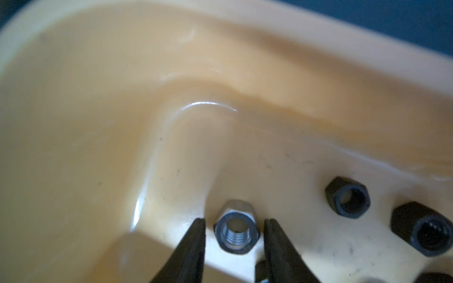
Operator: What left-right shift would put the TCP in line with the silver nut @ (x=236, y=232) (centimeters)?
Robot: Relative to the jaws, the side-to-side position of the silver nut @ (x=236, y=232) is 0.4 cm to the right.
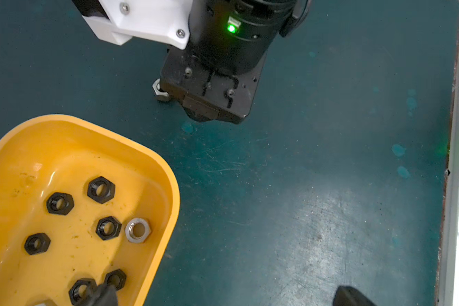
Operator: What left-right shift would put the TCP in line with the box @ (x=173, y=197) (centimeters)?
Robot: Relative to the jaws, the side-to-side position of the box @ (x=173, y=197) is 4.4 cm to the left.
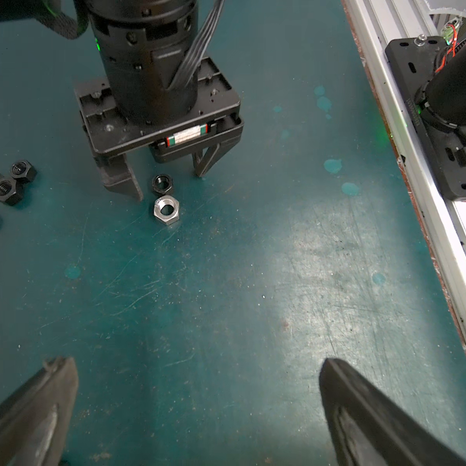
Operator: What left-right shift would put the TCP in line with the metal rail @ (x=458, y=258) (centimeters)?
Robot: Relative to the jaws, the side-to-side position of the metal rail @ (x=458, y=258) is 23.8 cm to the right.
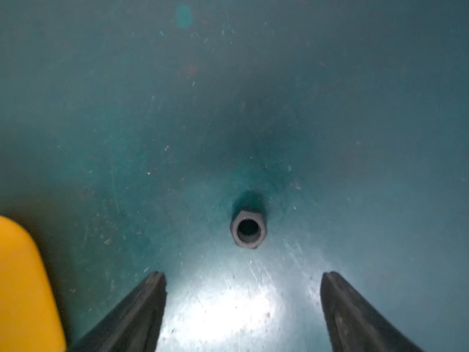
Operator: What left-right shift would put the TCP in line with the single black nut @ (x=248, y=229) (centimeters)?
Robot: Relative to the jaws, the side-to-side position of the single black nut @ (x=248, y=229) is 0.8 cm to the right.
